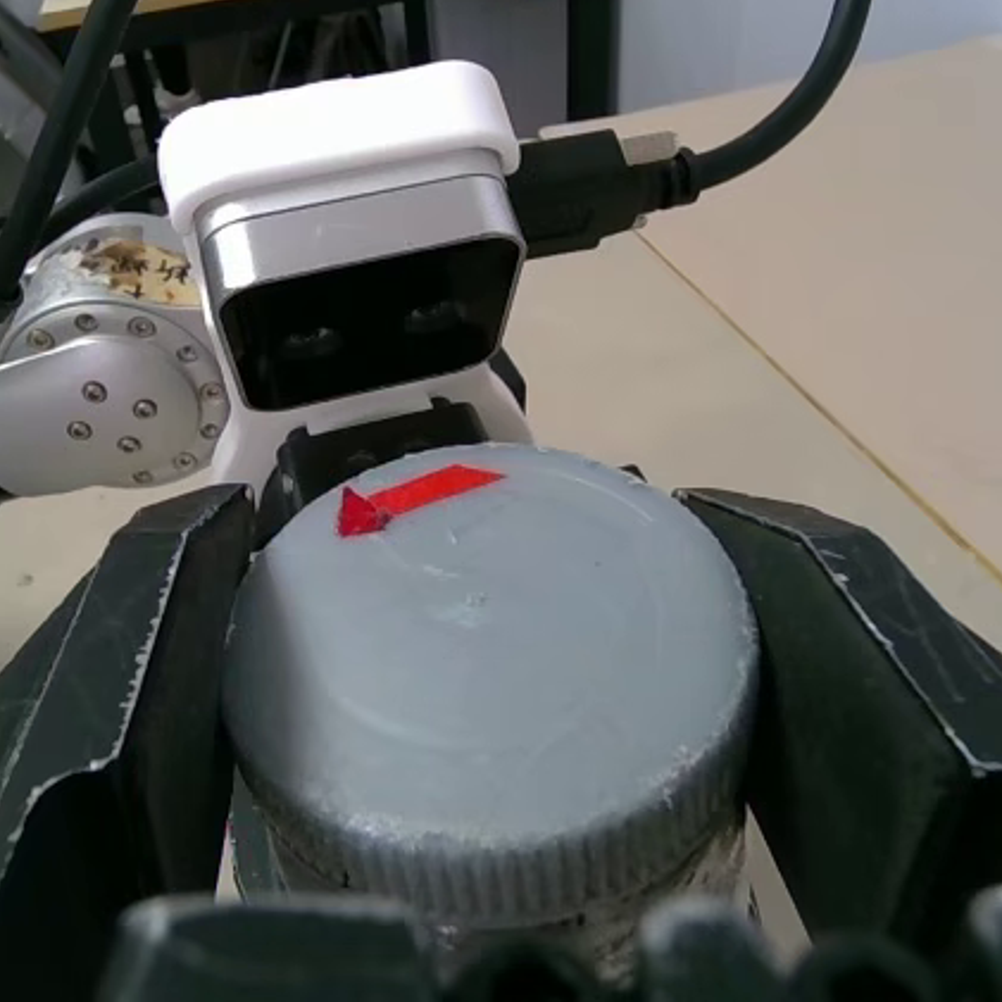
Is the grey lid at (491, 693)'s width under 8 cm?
yep
